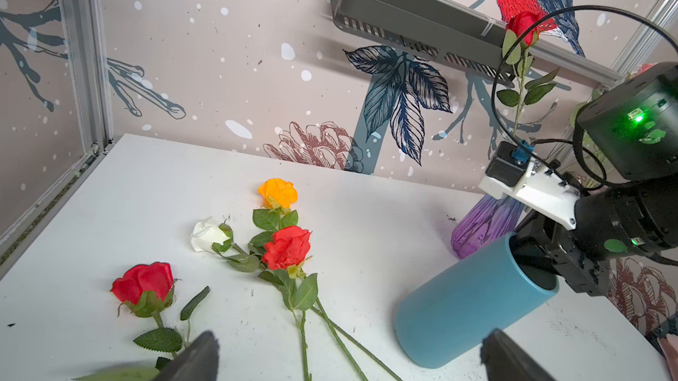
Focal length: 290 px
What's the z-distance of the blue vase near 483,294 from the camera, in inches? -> 13.4 in
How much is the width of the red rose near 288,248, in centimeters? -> 6.4 cm
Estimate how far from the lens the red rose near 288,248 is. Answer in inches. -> 17.0 in
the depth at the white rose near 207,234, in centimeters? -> 44.3 cm
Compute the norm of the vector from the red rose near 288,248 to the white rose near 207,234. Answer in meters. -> 0.126 m
